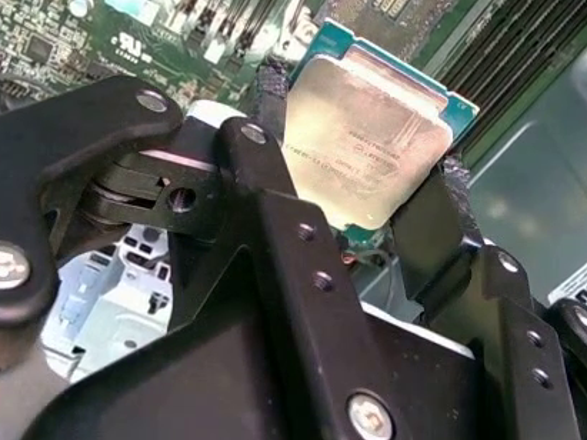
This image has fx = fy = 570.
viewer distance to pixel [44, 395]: 2.5 inches.
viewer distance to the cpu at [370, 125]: 5.4 inches.
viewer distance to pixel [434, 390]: 3.3 inches.
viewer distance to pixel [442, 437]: 3.0 inches.
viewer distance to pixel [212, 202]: 4.2 inches.
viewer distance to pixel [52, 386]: 2.6 inches.
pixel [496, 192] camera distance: 10.9 inches.
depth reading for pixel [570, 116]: 9.9 inches.
